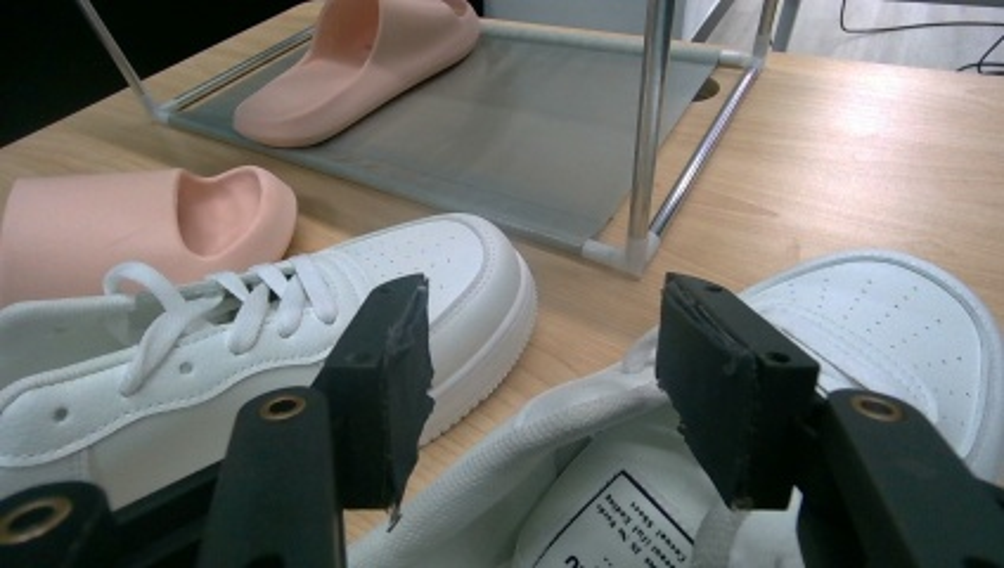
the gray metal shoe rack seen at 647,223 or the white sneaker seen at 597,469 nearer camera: The white sneaker.
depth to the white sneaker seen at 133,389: 14.8 cm.
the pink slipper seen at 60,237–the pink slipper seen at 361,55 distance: 28.6 cm.
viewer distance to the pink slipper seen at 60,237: 25.3 cm.
